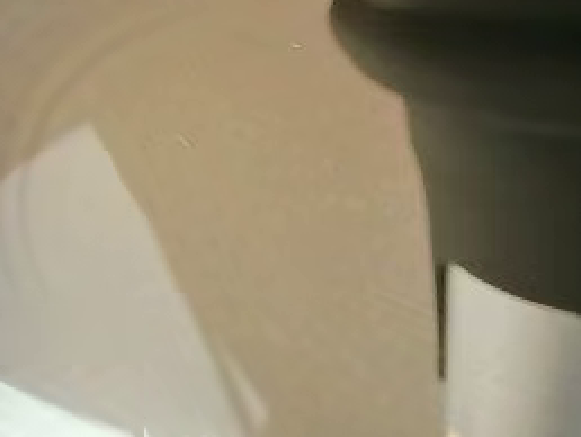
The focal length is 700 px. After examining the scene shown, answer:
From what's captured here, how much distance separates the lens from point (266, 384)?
0.207m

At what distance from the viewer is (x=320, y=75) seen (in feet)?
0.543

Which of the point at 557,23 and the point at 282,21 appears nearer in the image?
the point at 557,23

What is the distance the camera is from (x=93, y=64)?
16.1 centimetres

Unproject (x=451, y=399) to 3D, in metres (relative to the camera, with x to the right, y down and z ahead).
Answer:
(0.018, 0.020, 0.088)

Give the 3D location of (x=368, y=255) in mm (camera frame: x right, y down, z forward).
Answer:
(19, 9, 191)

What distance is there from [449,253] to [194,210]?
0.126 meters

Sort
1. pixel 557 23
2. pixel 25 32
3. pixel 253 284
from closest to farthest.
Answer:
pixel 557 23 → pixel 25 32 → pixel 253 284

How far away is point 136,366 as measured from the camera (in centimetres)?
20.4

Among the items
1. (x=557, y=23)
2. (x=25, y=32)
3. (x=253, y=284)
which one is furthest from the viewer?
(x=253, y=284)

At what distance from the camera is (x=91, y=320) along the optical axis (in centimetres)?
19.8

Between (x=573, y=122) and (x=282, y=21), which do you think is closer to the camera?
(x=573, y=122)

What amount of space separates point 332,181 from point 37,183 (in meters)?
0.077

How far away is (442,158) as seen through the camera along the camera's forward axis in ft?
0.225

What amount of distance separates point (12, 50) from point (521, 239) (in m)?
0.124

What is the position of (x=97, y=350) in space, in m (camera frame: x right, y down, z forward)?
(-0.055, 0.038, 0.200)

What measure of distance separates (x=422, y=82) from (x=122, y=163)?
0.133 m

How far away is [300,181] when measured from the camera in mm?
186

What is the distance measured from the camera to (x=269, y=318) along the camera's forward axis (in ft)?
0.669

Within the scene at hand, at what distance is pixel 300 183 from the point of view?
0.612ft

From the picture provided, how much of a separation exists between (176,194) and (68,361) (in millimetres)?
57

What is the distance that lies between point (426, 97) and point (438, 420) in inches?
5.84
